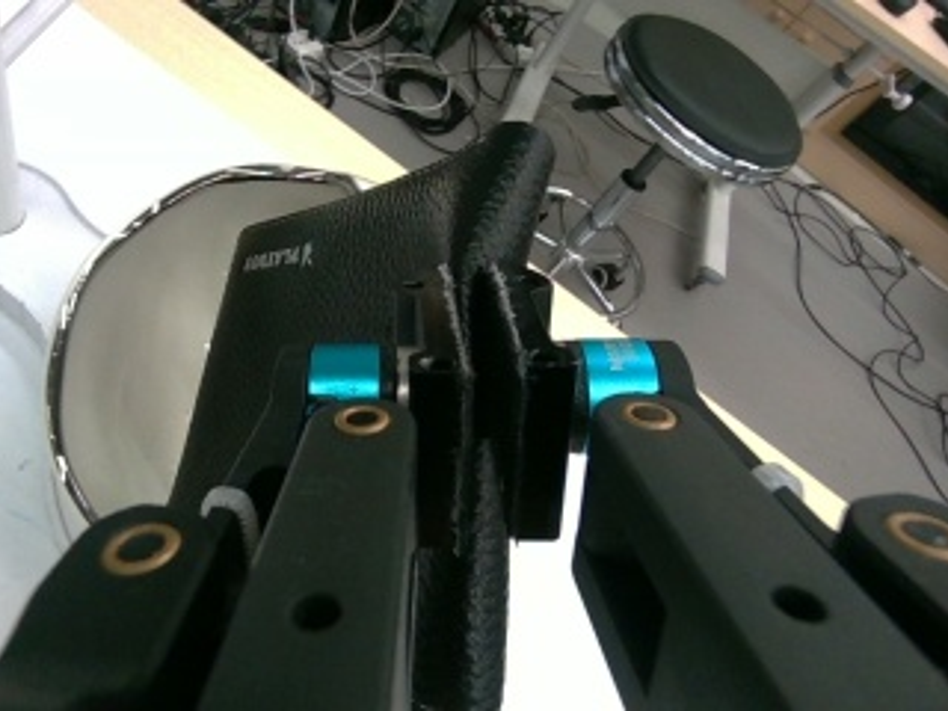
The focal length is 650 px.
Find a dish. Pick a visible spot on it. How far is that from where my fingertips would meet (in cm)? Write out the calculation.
Where the fingertips would meet: pixel (464, 392), depth ~ 11.2 cm
Dish: pixel (84, 342), depth ~ 16.8 cm
Forward = object depth - fingertip depth = 16.8 - 11.2 = 5.6 cm
Right of the fingertips ~ -9.5 cm
Down from the fingertips ~ -1.0 cm
Total distance = sqrt(forward**2 + right**2 + down**2) = sqrt(5.6**2 + (-9.5)**2 + (-1.0)**2) = 11.1 cm
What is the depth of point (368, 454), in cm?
6.9
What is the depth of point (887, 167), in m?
2.053
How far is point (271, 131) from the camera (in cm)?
35.2
